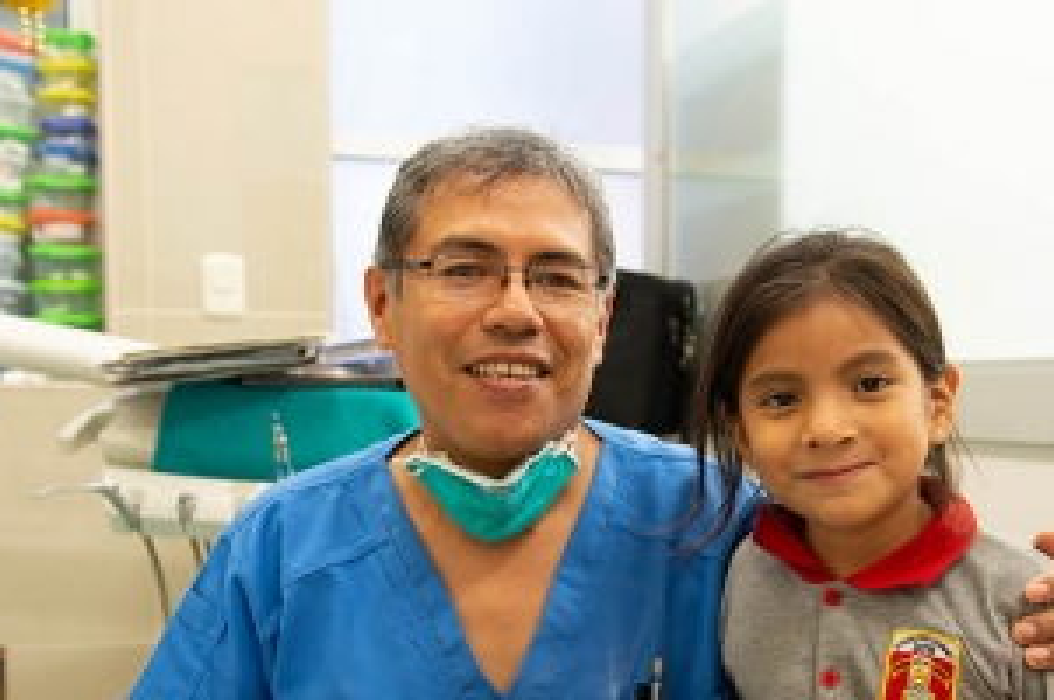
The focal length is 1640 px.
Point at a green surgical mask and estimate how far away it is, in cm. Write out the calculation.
Position in the image: (498, 495)
Endpoints: (428, 491), (569, 481)
Apparent span = sqrt((569 - 428)**2 + (491 - 481)**2) = 141 px
True span ~ 9.5 cm
Distance = focal length * true span / apparent span = 1640 * 9.5 / 141 = 110.5 cm
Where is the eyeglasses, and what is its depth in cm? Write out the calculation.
Position in the image: (495, 274)
Endpoints: (390, 267), (604, 285)
Apparent span = sqrt((604 - 390)**2 + (285 - 267)**2) = 215 px
True span ~ 14.3 cm
Distance = focal length * true span / apparent span = 1640 * 14.3 / 215 = 109.1 cm
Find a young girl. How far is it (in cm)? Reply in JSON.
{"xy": [894, 687], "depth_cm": 98.1}
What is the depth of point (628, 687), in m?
1.091
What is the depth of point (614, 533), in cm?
112.3
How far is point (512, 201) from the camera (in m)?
1.080
